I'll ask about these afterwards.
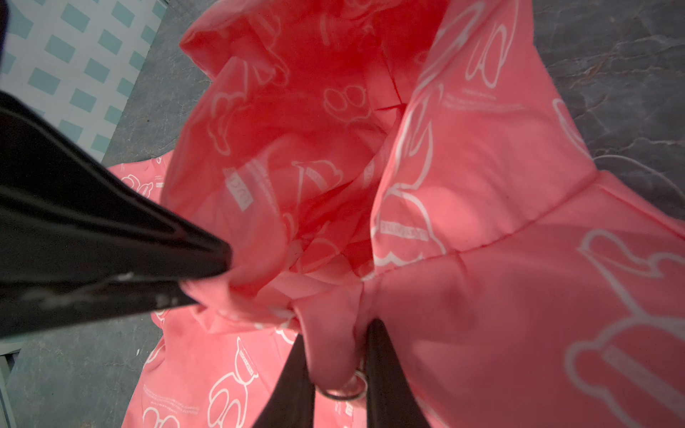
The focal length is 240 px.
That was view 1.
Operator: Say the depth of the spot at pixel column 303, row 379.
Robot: Close to 6.8 cm.
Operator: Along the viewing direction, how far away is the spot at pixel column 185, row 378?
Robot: About 20.8 cm.
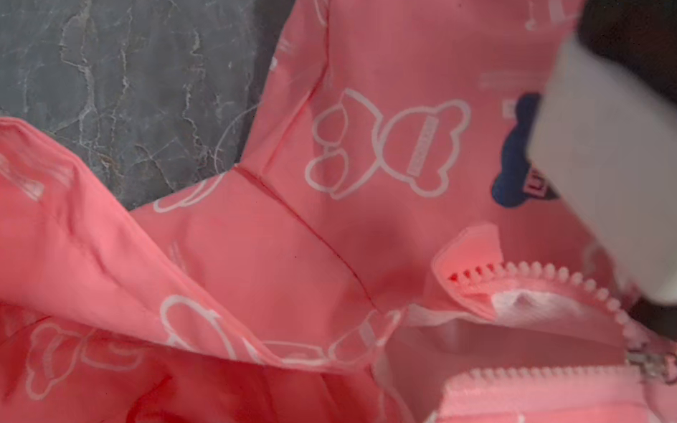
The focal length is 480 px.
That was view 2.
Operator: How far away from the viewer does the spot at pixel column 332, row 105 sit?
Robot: I'd estimate 21.7 cm.
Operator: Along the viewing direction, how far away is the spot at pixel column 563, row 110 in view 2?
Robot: Approximately 6.9 cm.
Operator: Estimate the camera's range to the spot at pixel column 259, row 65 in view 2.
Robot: It's roughly 24.2 cm from the lens.
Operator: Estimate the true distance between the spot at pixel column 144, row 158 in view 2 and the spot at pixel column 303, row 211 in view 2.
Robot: Somewhere around 8.9 cm.
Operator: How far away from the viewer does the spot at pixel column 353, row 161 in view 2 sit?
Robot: The spot at pixel column 353, row 161 in view 2 sits about 20.8 cm away.
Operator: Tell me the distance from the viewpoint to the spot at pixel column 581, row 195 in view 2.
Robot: Maybe 6.8 cm.
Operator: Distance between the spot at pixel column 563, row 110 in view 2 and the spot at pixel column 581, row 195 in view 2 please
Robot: Estimated: 1.1 cm.
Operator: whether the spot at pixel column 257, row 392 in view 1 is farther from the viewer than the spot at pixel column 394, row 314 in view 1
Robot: Yes
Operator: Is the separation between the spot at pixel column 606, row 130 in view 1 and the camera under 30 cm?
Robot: Yes
